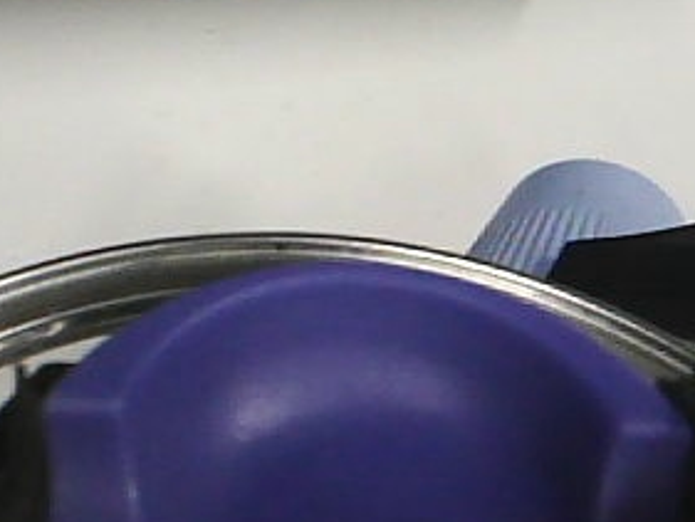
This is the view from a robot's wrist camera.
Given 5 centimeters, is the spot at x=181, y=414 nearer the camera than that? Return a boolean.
false
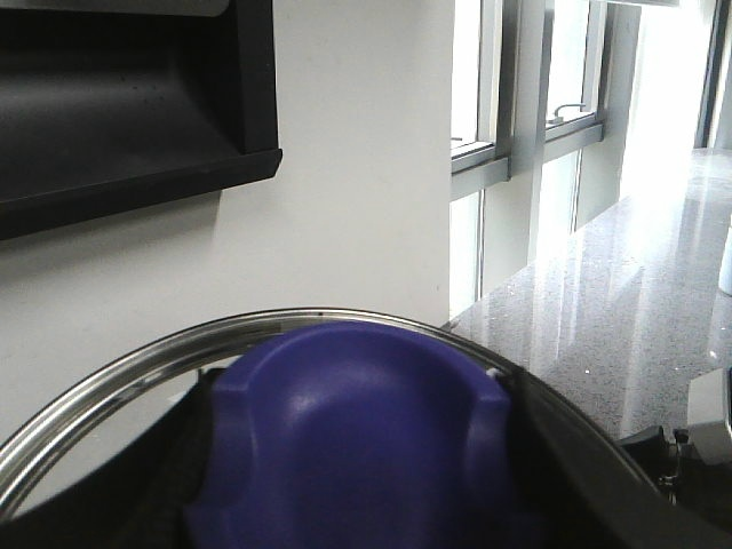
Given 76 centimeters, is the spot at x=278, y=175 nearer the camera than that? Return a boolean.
true
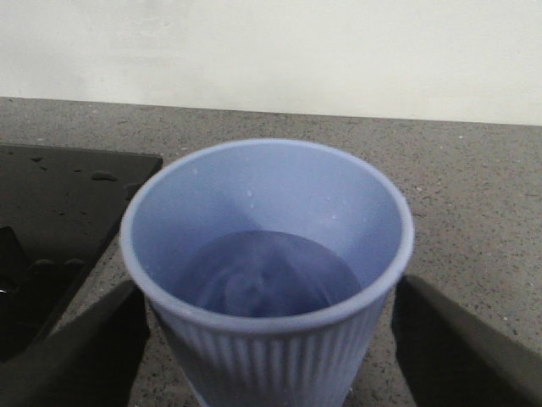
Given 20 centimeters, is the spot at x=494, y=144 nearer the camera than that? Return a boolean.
false
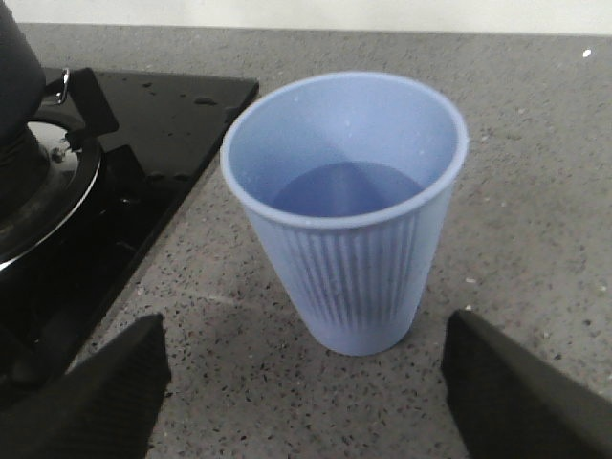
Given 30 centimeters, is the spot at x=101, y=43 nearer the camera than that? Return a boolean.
false
